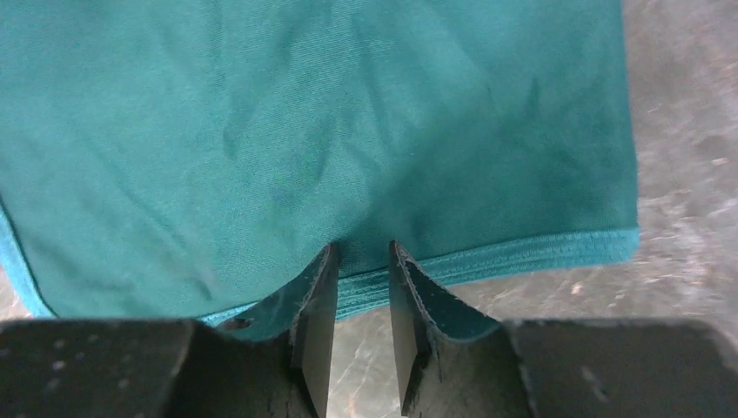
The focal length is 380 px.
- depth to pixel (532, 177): 5.8 in.
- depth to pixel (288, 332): 2.6 in.
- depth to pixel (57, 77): 5.3 in.
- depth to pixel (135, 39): 5.2 in.
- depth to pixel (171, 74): 5.4 in.
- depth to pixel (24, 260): 5.9 in.
